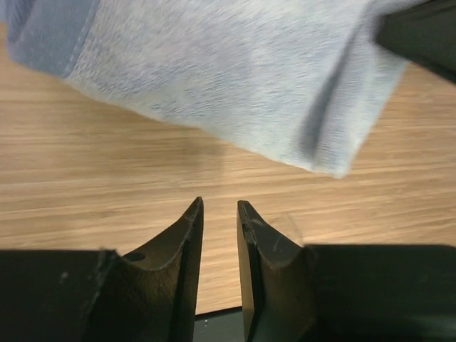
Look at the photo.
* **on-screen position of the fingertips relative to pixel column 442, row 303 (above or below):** above
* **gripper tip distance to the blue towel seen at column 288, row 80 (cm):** 8
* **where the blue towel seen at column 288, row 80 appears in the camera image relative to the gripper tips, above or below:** above
